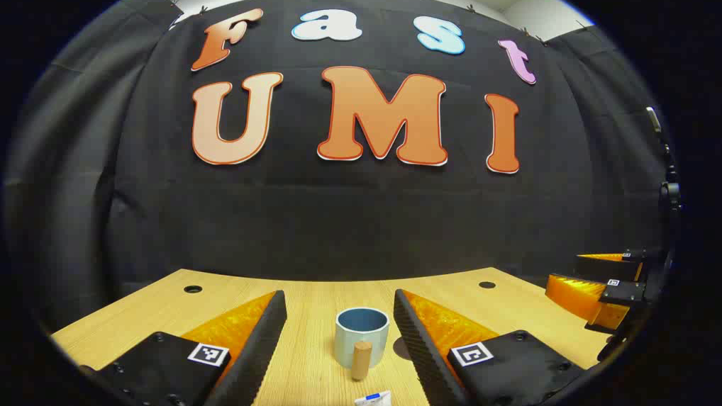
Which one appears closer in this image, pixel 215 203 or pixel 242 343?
pixel 242 343

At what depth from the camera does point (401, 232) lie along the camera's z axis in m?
0.642

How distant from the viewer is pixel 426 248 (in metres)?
0.654

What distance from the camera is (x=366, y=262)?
0.632 meters

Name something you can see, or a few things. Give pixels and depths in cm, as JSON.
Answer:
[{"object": "cup", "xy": [362, 335], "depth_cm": 23.9}]

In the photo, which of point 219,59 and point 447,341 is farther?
point 219,59

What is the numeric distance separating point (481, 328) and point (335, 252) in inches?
21.95

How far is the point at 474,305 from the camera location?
41.2cm

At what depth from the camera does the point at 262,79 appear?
1.796ft

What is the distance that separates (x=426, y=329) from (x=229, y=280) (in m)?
0.587

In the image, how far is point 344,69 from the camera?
22.87 inches

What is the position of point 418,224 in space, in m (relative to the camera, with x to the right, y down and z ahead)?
(0.168, 0.072, 0.648)

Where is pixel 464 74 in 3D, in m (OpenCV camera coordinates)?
(0.390, -0.528, 0.636)

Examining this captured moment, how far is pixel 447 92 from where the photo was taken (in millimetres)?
636

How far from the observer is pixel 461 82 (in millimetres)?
637

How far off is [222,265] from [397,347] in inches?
21.90

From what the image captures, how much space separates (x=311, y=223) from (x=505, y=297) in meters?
0.556
